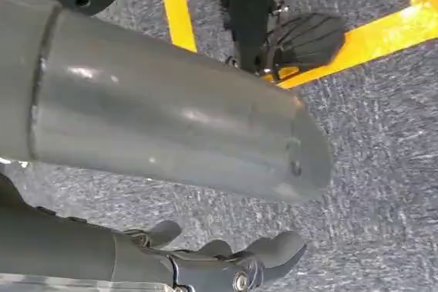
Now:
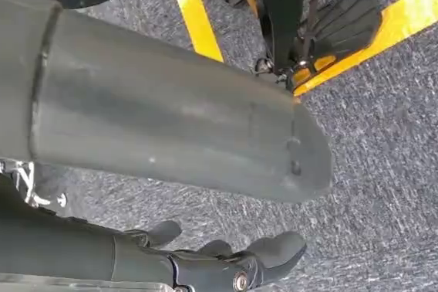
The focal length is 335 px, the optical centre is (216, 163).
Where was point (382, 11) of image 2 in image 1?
[346, 34]
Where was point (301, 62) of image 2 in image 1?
[265, 70]
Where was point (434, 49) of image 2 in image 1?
[384, 77]
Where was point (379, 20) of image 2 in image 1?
[341, 41]
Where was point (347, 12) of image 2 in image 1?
[315, 28]
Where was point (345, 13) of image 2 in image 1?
[314, 29]
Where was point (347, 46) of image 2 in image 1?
[310, 60]
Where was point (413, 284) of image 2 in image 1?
[334, 281]
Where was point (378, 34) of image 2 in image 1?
[339, 54]
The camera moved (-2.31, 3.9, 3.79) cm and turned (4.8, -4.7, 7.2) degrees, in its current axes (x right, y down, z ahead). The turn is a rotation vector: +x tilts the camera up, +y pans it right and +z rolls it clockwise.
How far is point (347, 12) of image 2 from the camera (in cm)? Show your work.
Match in image 1: (315, 28)
Lens distortion: small
With the camera's turn undone = (315, 28) rotated by (-4.8, 4.7, -7.2) degrees = (326, 44)
Parallax in y = 44 - 12 = 32 px
Pixels from centre = 44 - 163 = -119 px
Depth = (focal length * move down - pixels from centre * move ahead) / parallax = (335 * 3.9 - (-119) * 3.79) / 32 = (1306.5 - (-451.01)) / 32 = 1757.51 / 32 = 54.9 cm
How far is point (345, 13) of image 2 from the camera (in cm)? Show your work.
Match in image 1: (314, 29)
Lens distortion: small
With the camera's turn undone = (314, 29) rotated by (-4.8, 4.7, -7.2) degrees = (325, 45)
Parallax in y = 45 - 13 = 32 px
Pixels from centre = 45 - 163 = -118 px
Depth = (focal length * move down - pixels from centre * move ahead) / parallax = (335 * 3.9 - (-118) * 3.79) / 32 = (1306.5 - (-447.22)) / 32 = 1753.72 / 32 = 54.8 cm
